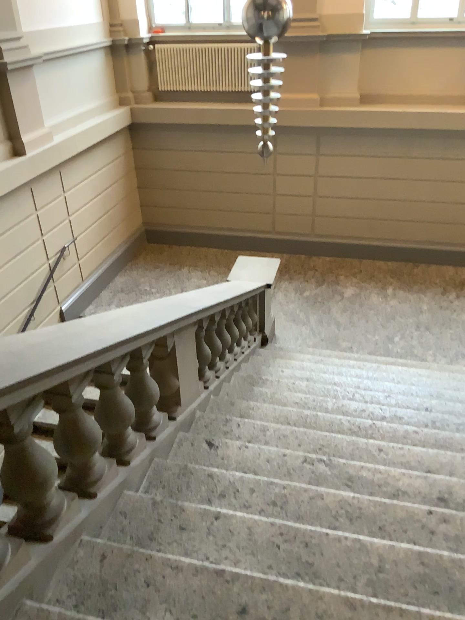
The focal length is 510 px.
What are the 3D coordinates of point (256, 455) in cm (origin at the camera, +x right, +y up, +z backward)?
(14, -84, -283)

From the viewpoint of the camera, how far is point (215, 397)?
368 centimetres

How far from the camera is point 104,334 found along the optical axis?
196 centimetres

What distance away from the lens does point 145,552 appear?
1.90 metres

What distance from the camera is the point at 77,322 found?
2041mm

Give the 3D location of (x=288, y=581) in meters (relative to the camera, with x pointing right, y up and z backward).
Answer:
(0.19, -0.95, -1.76)

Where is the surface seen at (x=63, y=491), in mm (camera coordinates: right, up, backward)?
(-644, -719, -1960)

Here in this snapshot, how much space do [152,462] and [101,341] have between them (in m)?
0.98

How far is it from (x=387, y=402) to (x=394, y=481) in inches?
52.8

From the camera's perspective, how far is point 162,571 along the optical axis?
180 cm

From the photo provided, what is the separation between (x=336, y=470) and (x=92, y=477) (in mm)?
1279

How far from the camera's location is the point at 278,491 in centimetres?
245

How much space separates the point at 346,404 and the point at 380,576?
194cm

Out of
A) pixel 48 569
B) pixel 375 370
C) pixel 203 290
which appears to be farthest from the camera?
pixel 375 370

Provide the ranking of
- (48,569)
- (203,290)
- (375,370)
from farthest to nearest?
(375,370)
(203,290)
(48,569)

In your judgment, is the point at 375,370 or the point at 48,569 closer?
the point at 48,569

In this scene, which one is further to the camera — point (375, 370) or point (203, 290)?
point (375, 370)

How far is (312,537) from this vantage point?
6.84 feet

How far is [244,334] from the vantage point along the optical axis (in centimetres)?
489

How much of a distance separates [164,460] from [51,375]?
1.28 meters

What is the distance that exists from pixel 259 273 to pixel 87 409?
2.62 m

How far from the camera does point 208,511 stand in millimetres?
2213
